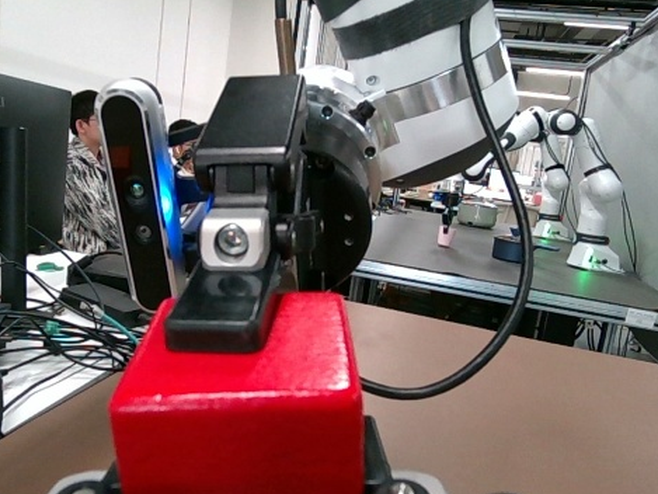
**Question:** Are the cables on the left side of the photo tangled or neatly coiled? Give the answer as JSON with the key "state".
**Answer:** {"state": "tangled"}

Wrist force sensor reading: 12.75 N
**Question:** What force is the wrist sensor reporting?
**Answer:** 12.75 N

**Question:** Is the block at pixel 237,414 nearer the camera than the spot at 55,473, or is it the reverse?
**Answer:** block at pixel 237,414

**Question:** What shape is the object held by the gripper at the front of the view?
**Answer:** It is a box-shaped block with flat faces and slightly rounded edges.

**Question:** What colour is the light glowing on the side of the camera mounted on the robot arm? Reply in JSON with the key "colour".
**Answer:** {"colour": "blue"}

